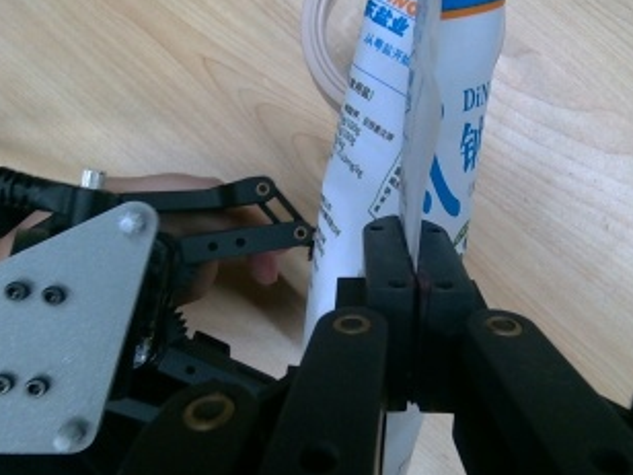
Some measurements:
* **the pouch at (x=381, y=147) distance from viewpoint:** 13.2 cm.
* **the spot at pixel (x=619, y=319) camera depth:** 23.4 cm.
* **distance camera to the spot at pixel (x=375, y=229):** 11.7 cm.
* **point-to-point distance the pouch at (x=381, y=147)–the spot at pixel (x=375, y=229):** 3.0 cm.
* **depth of the spot at pixel (x=52, y=140):** 30.1 cm.
